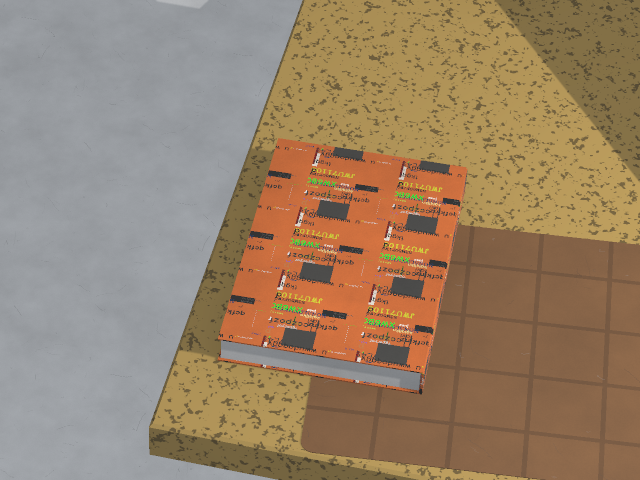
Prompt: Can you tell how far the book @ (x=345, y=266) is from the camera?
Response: about 1.47 m

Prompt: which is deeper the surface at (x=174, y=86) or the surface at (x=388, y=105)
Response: the surface at (x=174, y=86)

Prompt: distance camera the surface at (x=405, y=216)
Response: about 1.50 m

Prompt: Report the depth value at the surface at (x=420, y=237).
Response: about 1.49 m

